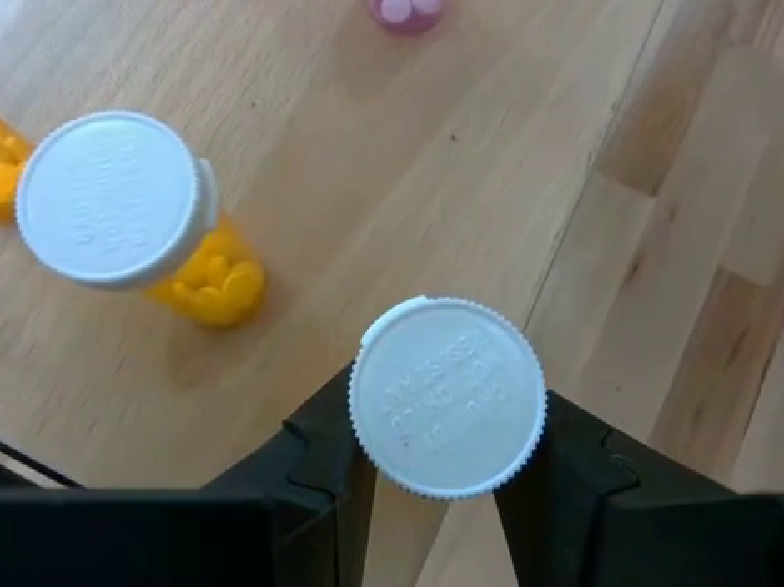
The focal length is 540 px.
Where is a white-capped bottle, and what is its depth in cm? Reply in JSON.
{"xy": [451, 396], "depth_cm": 7.1}
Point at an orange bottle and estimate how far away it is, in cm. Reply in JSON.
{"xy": [110, 205], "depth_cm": 7.7}
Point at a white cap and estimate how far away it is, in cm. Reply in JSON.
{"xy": [372, 424], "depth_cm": 7.0}
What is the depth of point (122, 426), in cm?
13.1
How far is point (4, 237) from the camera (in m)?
0.140
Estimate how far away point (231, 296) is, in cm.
12.8
